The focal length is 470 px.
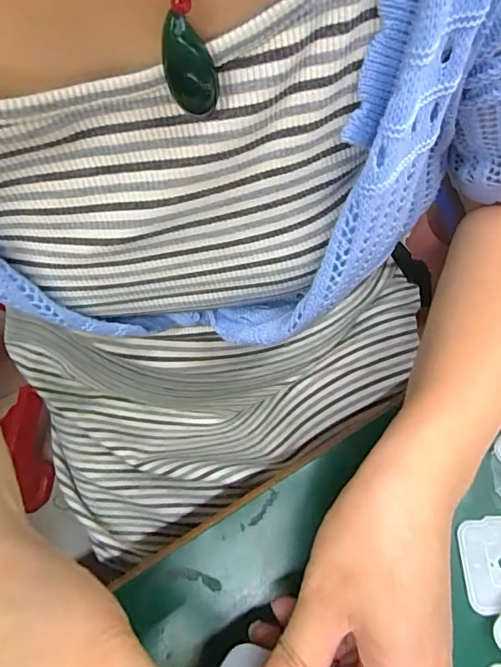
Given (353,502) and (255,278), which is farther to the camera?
(255,278)

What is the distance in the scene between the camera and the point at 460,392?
0.669 feet

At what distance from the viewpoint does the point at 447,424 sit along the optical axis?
197 mm

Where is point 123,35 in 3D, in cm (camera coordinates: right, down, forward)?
(-3.8, -9.0, 13.7)

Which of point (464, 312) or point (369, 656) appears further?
point (464, 312)

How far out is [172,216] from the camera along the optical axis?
19.5 centimetres

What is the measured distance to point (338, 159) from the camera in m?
0.188

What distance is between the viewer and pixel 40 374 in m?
0.469

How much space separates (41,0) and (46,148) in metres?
0.049

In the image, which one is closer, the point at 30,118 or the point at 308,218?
the point at 30,118

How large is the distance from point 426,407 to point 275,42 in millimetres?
153

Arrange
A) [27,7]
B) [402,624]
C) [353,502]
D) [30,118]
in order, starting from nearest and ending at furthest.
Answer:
[27,7], [30,118], [402,624], [353,502]

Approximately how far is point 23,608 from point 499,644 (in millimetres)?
219

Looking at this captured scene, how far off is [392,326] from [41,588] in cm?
33.5

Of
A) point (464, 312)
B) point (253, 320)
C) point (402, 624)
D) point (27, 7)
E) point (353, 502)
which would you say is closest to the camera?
point (27, 7)

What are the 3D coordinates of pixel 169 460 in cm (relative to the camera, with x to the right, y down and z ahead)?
(-6.9, 10.8, 43.7)

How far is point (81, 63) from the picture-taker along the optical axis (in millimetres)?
142

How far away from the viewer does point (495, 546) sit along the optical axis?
10.60 inches

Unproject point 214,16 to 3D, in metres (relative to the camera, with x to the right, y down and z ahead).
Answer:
(-0.011, -0.096, 0.135)

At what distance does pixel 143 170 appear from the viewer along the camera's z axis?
0.583 ft

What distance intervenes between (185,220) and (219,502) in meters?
0.288

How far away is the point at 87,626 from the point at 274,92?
0.198 metres

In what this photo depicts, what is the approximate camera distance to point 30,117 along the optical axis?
5.96 inches
